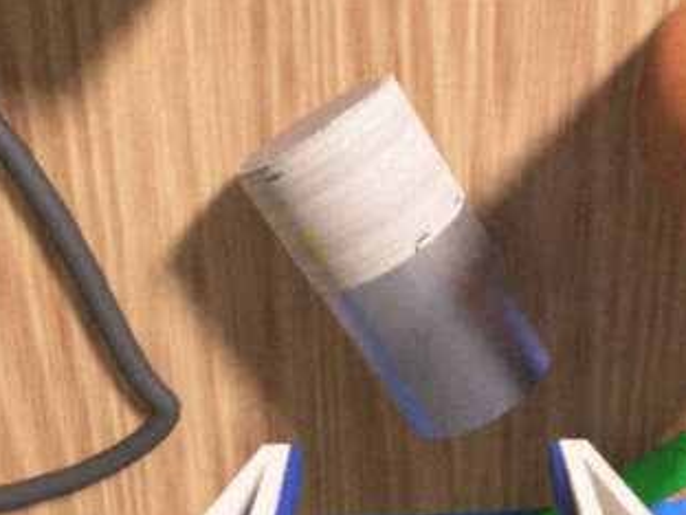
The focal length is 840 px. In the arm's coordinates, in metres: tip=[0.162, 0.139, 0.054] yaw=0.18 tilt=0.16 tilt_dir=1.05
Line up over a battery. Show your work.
Battery: pixel (401, 258)
Going straight down, the gripper lands at: (399, 329)
Error right in the image ~ 0.000 m
Error up in the image ~ 0.013 m
Image right, in the arm's axes = (cos(yaw), sin(yaw)) = (cos(0.18), sin(0.18)) = (0.984, 0.179)
Image up, in the arm's axes = (-sin(yaw), cos(yaw)) = (-0.179, 0.984)
Move = error right * image right + error up * image up = 0.000 * (0.984, 0.179) + 0.013 * (-0.179, 0.984) = (-0.002, 0.013) m
Target = tip + move = (0.162, 0.139) + (-0.002, 0.013) = (0.160, 0.152) m
Distance to move = sqrt((-0.002)**2 + 0.013**2) = 0.013 m
Lined up before the move (within 0.02 m)? 0.013 < 0.02, so yes
